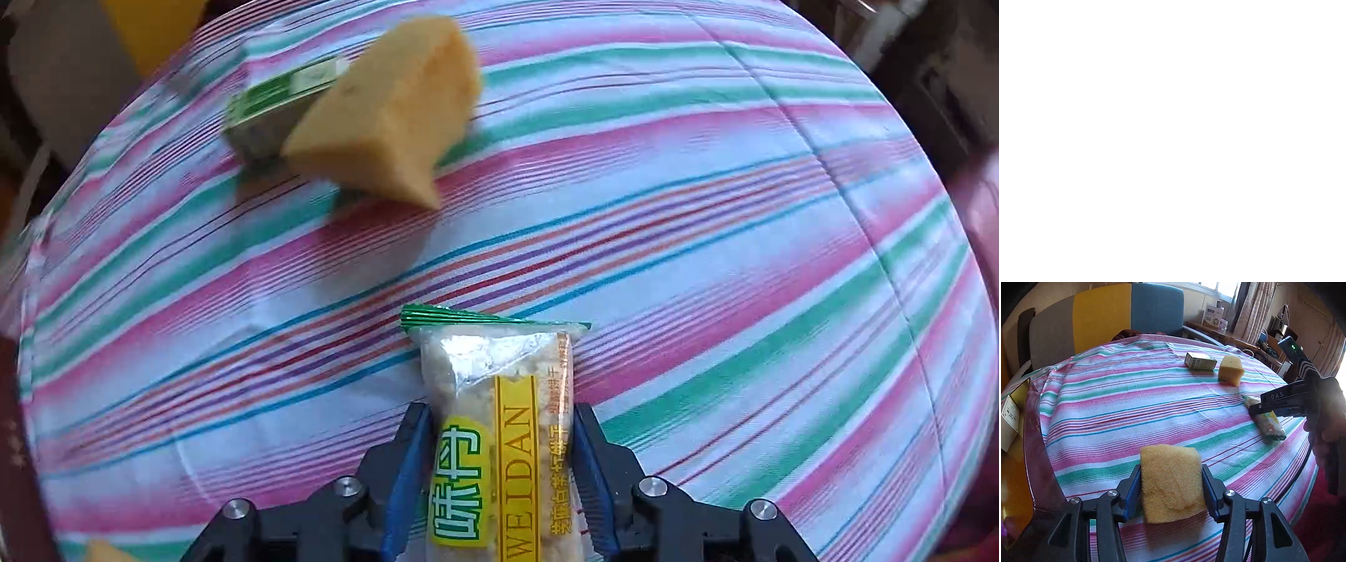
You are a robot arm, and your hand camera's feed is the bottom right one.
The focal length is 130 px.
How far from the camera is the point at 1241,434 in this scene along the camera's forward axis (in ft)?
0.584

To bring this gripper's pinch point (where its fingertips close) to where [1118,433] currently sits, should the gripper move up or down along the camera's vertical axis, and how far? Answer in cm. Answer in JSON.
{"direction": "up", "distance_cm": 3.4}

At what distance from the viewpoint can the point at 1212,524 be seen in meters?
0.100

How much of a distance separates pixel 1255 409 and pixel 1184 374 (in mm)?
157

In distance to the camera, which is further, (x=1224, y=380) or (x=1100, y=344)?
(x=1100, y=344)

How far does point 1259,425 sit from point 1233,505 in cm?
18.9

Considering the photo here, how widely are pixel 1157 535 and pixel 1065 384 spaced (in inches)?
11.24

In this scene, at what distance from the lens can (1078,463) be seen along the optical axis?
0.112 metres

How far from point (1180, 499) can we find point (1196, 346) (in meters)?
0.483

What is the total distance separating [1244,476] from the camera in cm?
13.6

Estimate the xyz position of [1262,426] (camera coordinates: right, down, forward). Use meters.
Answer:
(0.160, -0.009, 0.191)

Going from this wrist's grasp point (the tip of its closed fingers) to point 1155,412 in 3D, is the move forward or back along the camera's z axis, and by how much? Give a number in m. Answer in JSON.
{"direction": "forward", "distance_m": 0.049}

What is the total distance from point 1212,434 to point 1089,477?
15.5 centimetres

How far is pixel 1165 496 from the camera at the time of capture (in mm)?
88

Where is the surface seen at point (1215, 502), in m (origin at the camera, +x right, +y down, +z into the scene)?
(0.027, 0.042, 0.069)

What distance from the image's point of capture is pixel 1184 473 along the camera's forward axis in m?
0.101

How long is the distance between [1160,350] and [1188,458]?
0.324 m

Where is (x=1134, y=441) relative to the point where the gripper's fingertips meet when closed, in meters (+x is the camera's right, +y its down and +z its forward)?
(-0.040, -0.024, 0.015)

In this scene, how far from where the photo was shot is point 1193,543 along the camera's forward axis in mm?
86

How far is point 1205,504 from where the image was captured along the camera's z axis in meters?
0.090

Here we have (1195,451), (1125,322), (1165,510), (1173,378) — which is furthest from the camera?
(1125,322)

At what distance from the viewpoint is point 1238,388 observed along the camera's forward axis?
267 mm

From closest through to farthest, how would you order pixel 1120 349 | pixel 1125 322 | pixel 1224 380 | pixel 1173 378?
pixel 1173 378 < pixel 1224 380 < pixel 1120 349 < pixel 1125 322

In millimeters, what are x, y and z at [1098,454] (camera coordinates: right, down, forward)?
(-78, 24, 127)

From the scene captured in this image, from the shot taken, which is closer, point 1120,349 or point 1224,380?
point 1224,380

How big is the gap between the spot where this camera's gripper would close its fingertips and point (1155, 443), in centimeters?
3.4

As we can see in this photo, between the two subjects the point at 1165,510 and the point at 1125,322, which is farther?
the point at 1125,322
